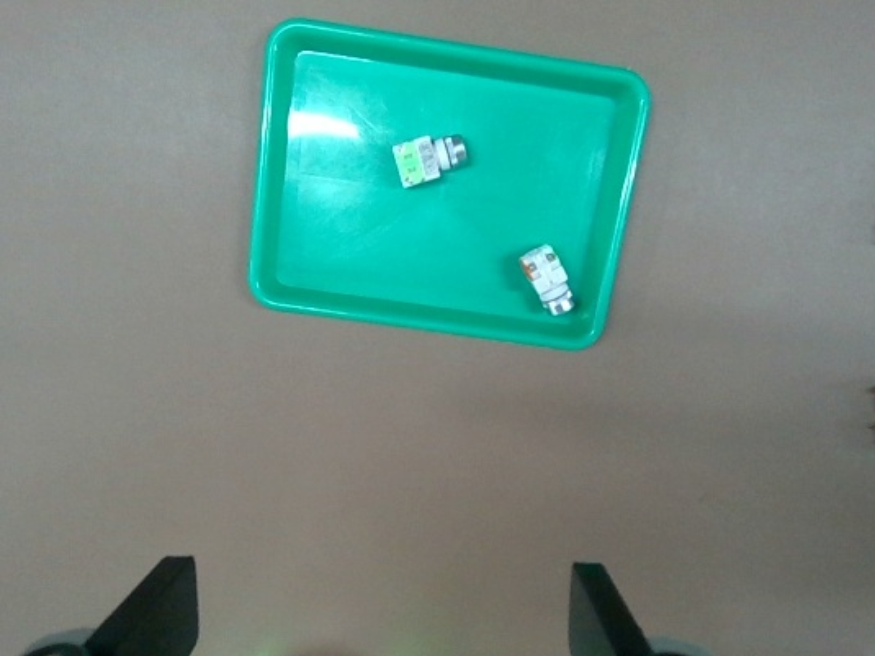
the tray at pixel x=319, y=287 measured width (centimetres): 34
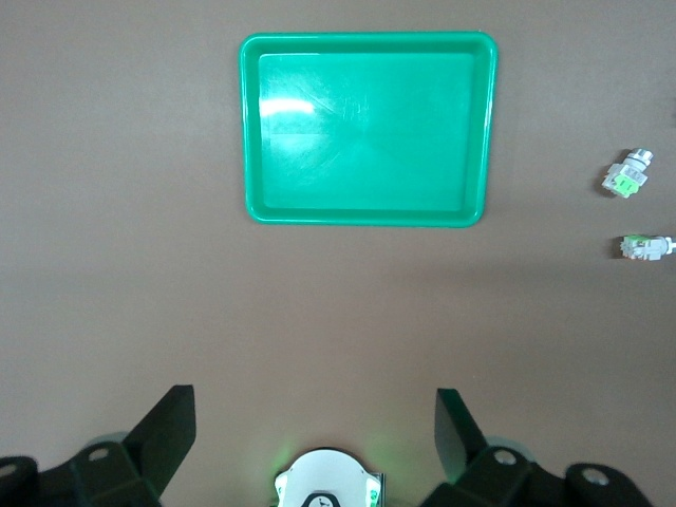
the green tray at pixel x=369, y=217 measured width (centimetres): 34
